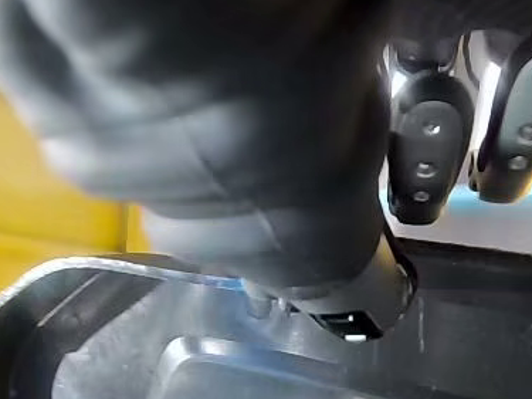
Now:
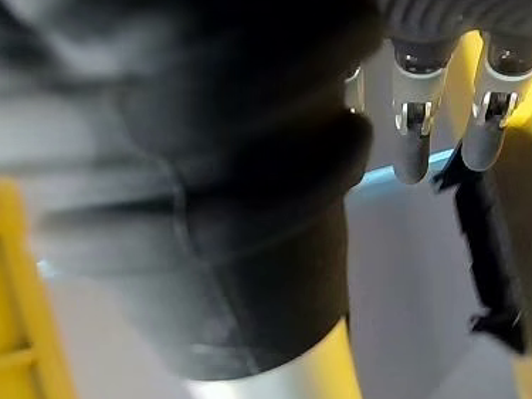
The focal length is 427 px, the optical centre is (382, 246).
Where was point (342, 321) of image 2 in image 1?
on the gripper
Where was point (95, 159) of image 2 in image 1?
moved
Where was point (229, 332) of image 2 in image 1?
on the gripper
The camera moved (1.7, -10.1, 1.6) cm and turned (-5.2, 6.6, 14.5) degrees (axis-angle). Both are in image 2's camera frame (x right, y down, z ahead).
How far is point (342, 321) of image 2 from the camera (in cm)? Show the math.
Match in image 1: it moves with the camera, so can't triangulate
Depth by eye ≈ 8.8 cm
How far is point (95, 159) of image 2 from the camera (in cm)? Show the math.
Match in image 1: it moved, so can't triangulate
Depth by eye ≈ 5.0 cm
